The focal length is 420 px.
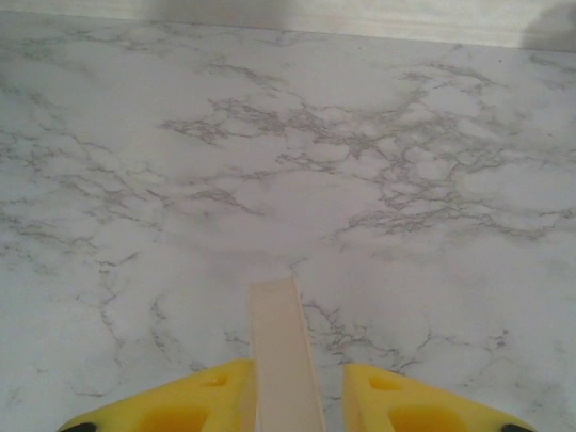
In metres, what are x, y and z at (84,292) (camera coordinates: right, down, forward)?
(-0.145, 0.055, 0.300)

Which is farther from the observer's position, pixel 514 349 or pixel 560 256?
pixel 560 256

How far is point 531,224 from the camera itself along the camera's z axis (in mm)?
339

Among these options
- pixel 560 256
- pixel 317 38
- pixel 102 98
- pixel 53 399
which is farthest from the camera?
pixel 317 38

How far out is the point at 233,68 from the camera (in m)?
0.446

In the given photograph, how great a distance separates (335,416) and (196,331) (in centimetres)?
10.6

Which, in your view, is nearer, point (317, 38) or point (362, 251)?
point (362, 251)

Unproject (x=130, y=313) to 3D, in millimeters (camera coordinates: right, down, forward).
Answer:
(-109, 67, 292)

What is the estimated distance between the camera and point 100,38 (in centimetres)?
47.2

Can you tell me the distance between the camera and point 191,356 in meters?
0.276

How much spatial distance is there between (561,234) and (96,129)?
0.415m

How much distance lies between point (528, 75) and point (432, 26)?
0.118 meters

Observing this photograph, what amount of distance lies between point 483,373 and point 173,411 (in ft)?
0.853

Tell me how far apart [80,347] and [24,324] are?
45 millimetres

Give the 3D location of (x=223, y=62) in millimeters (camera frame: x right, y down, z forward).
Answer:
(-69, -164, 452)

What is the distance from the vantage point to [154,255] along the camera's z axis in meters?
0.318

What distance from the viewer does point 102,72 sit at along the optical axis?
44.0 cm

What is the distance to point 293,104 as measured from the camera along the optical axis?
0.417 metres

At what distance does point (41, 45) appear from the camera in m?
0.463

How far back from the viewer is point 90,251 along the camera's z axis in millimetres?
319

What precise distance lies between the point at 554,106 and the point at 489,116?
2.98 inches

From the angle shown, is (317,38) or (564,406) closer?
(564,406)

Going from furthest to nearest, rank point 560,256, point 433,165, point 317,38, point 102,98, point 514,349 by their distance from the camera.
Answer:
point 317,38 → point 102,98 → point 433,165 → point 560,256 → point 514,349
